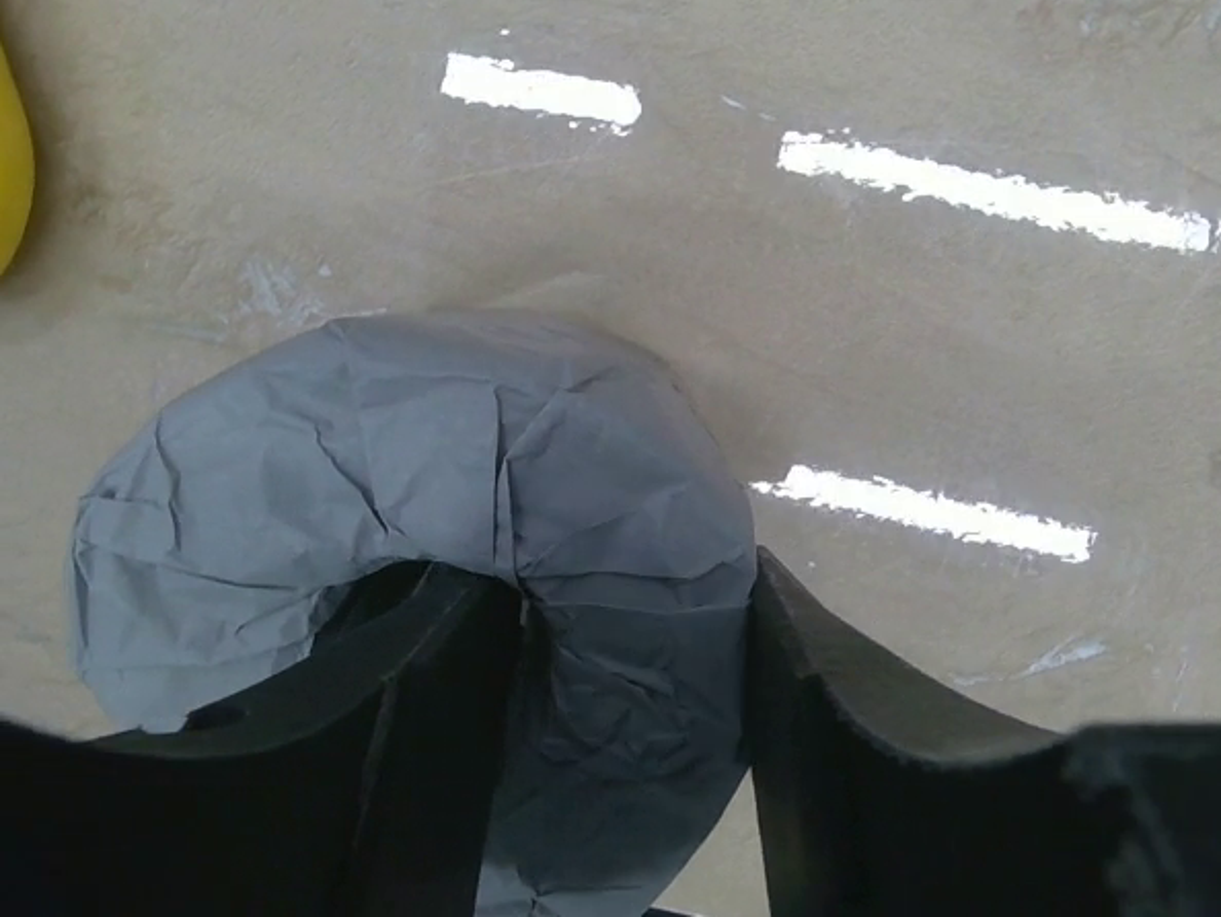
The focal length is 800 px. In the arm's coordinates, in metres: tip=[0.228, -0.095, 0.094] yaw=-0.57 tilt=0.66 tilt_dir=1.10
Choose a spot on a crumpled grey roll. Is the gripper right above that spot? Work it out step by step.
Crumpled grey roll: pixel (371, 486)
Going straight down, the gripper lands at: (626, 562)
Gap right in the picture ≈ -0.035 m
Gap up in the picture ≈ 0.021 m
Picture right, in the arm's axes = (cos(yaw), sin(yaw)) = (cos(-0.57), sin(-0.57)) = (0.842, -0.540)
Picture up, in the arm's axes = (-sin(yaw), cos(yaw)) = (0.540, 0.842)
Move = gap right * picture right + gap up * picture up = -0.035 * (0.842, -0.540) + 0.021 * (0.540, 0.842) = (-0.018, 0.037) m
Goal = tip + move = (0.228, -0.095) + (-0.018, 0.037) = (0.210, -0.058) m
Distance to move = sqrt((-0.018)^2 + 0.037^2) = 0.041 m
Lined up (within 0.02 m)? 0.041 >= 0.02, so no
